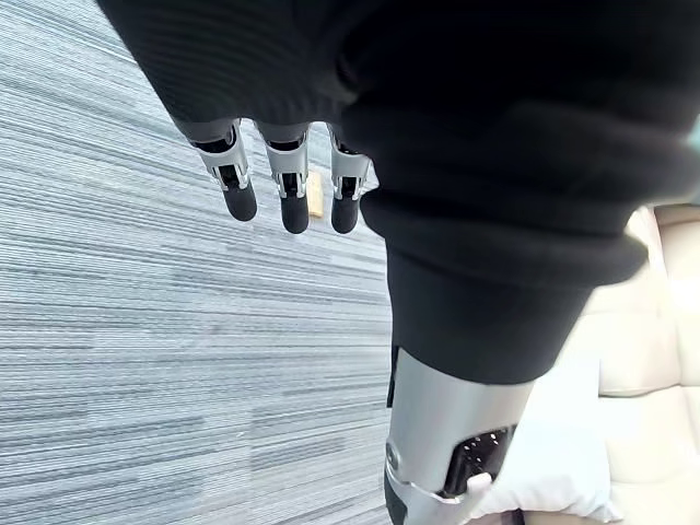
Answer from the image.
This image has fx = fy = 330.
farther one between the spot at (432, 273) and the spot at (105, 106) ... the spot at (105, 106)
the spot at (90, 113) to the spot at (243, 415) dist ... 22.3in
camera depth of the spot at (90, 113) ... 21.0in
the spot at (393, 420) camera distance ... 3.4in
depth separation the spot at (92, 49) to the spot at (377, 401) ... 9.0in
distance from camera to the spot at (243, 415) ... 23.5in
